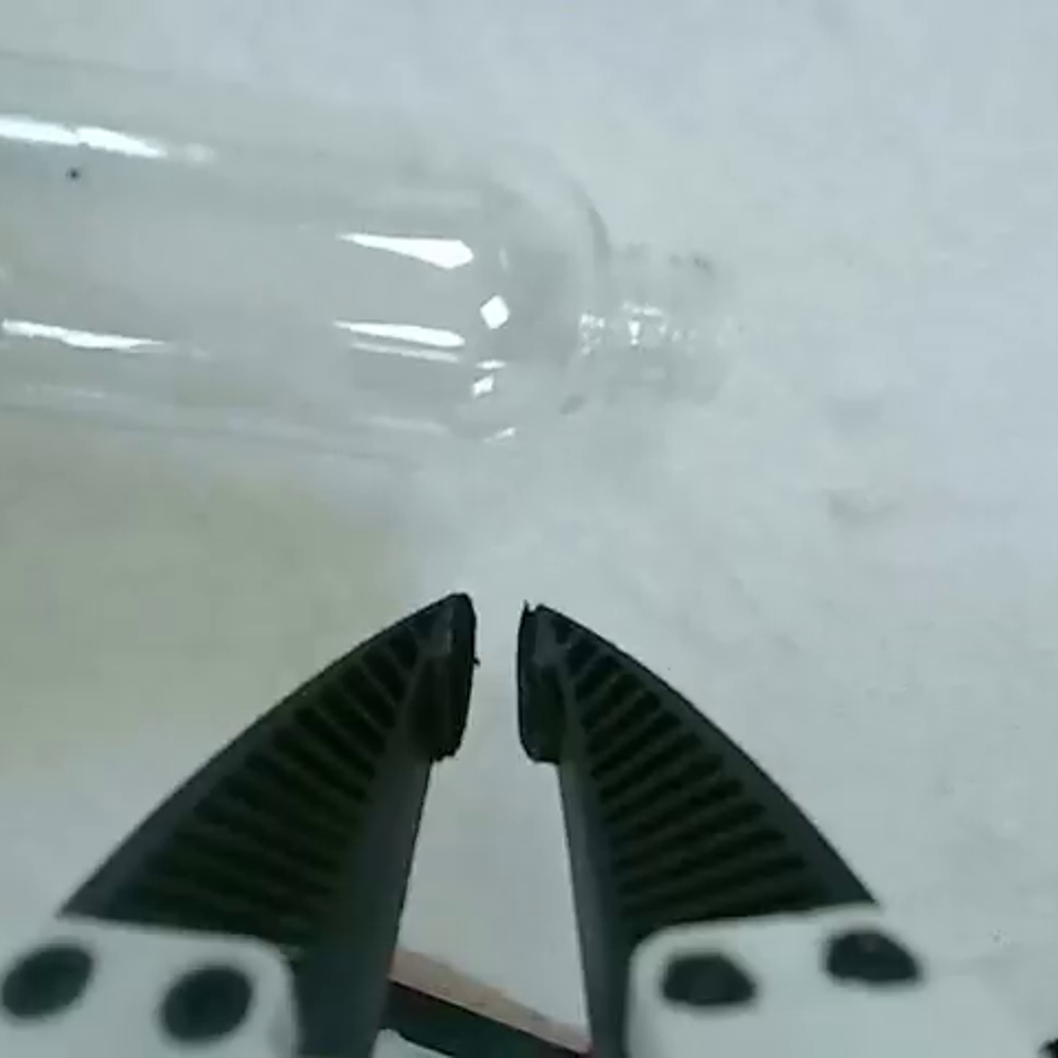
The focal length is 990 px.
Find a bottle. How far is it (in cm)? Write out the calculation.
Position in the image: (58, 236)
Edge pixels: (234, 430), (273, 104)
Size in pixels = √((273 - 234)² + (430 - 104)²) = 328 px
True size ≈ 4.7 cm
Distance from the camera = focal length × true size / size in pixels = 990 × 4.7 / 328 = 14.2 cm
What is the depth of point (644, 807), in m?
0.10
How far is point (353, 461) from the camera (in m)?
0.16
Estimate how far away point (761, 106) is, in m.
0.14
